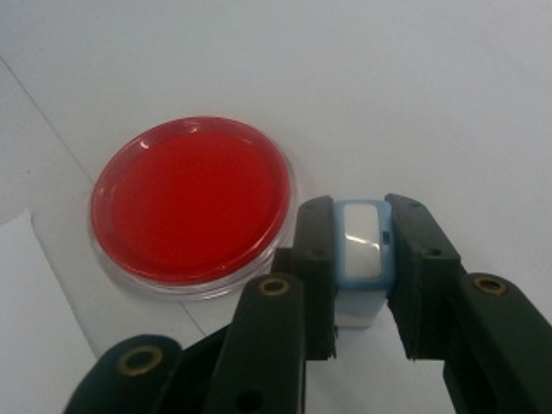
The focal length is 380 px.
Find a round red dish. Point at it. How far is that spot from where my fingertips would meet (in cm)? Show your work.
Where the fingertips would meet: pixel (354, 228), depth ≈ 11.2 cm
Round red dish: pixel (192, 200), depth ≈ 14.5 cm
Forward = object depth − fingertip depth = 14.5 − 11.2 = 3.3 cm
Right of the fingertips ≈ -6.0 cm
Down from the fingertips ≈ -0.9 cm
Distance = √(forward² + right² + down²) = √(3.3² + (-6.0)² + (-0.9)²) = 6.9 cm
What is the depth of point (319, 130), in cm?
18.2
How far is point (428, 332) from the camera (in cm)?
7.6
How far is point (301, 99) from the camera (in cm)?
19.3
